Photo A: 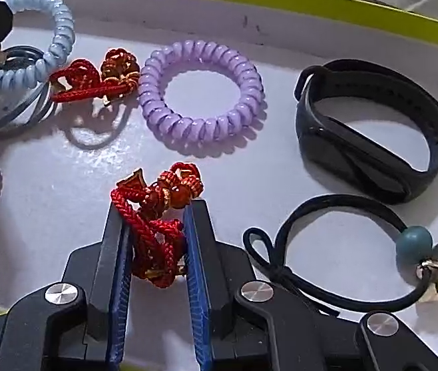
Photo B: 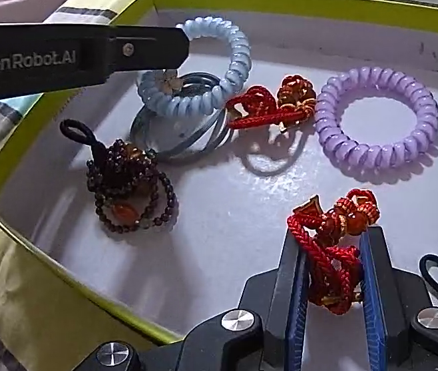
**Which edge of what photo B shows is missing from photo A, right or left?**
Left

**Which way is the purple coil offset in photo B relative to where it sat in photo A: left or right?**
Right

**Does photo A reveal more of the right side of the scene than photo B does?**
Yes

